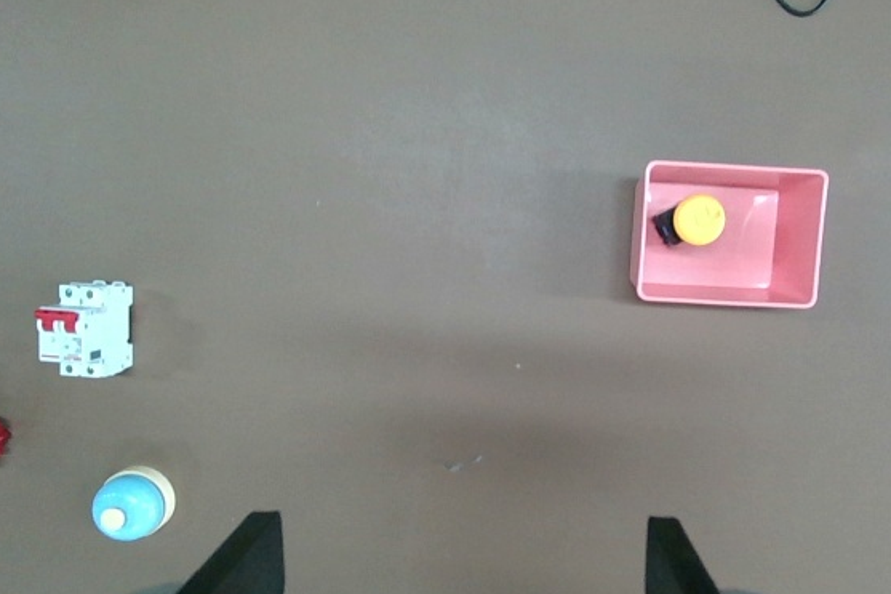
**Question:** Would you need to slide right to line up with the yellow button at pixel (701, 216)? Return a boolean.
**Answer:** true

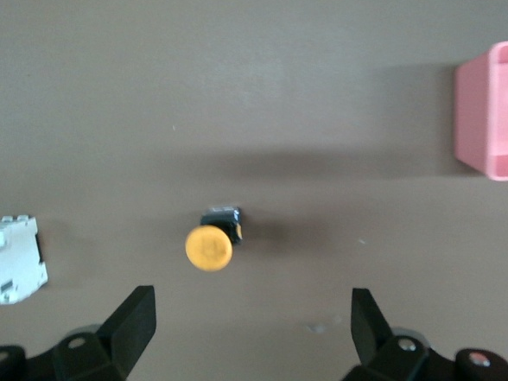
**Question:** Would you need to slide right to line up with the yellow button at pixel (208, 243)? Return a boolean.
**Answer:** false

